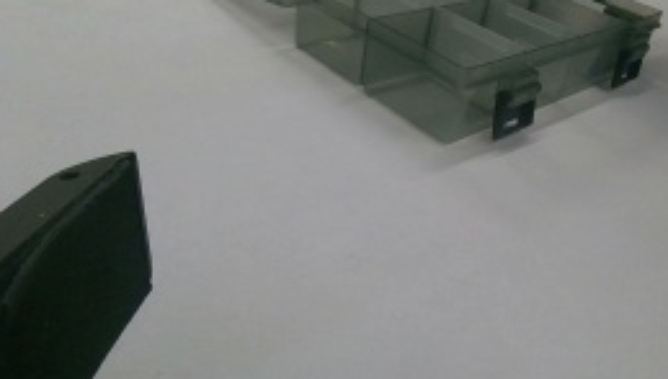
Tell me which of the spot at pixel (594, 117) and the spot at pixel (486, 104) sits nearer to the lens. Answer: the spot at pixel (486, 104)
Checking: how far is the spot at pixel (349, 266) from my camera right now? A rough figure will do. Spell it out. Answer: eight inches
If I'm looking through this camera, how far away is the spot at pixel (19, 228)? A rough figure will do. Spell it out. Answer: three inches
